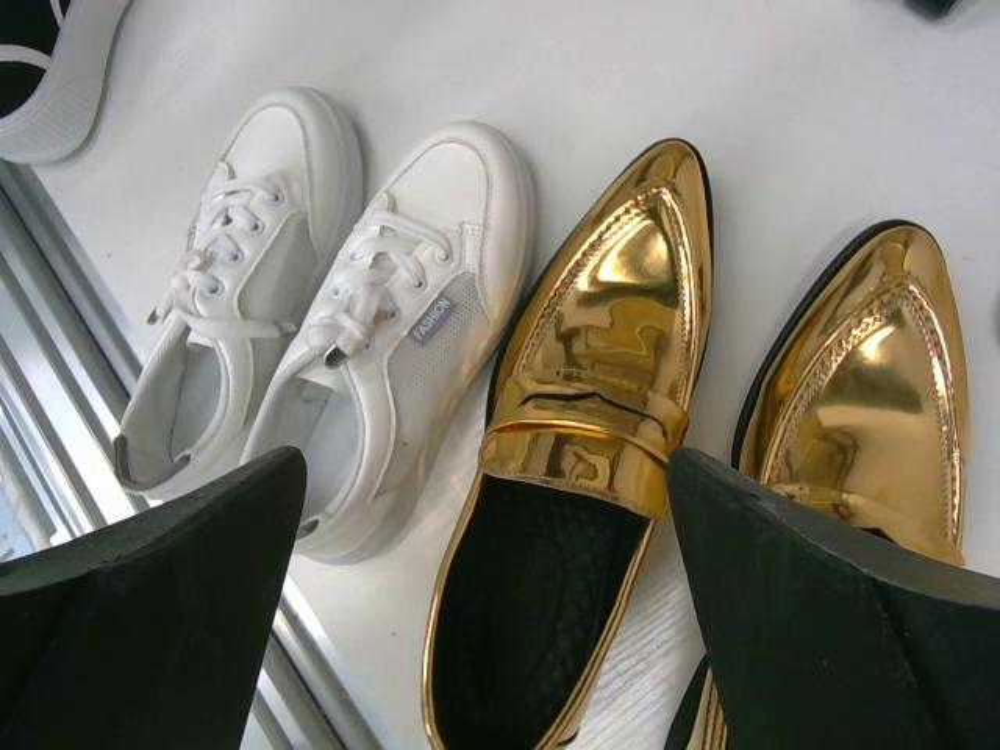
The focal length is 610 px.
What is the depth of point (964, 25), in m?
0.30
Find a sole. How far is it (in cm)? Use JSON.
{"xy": [50, 125], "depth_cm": 38.9}
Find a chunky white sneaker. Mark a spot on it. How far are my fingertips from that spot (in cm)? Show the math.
Where the fingertips would meet: pixel (484, 463), depth ≈ 14.9 cm
Chunky white sneaker: pixel (278, 210), depth ≈ 30.8 cm
Forward = object depth - fingertip depth = 30.8 - 14.9 = 15.9 cm
Right of the fingertips ≈ -10.8 cm
Down from the fingertips ≈ -10.6 cm
Total distance = sqrt(forward^2 + right^2 + down^2) = sqrt(15.9^2 + (-10.8)^2 + (-10.6)^2) = 22.0 cm
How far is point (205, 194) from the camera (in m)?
0.33
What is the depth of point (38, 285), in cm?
40.9
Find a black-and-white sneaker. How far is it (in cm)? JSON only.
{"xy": [53, 39], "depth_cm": 37.9}
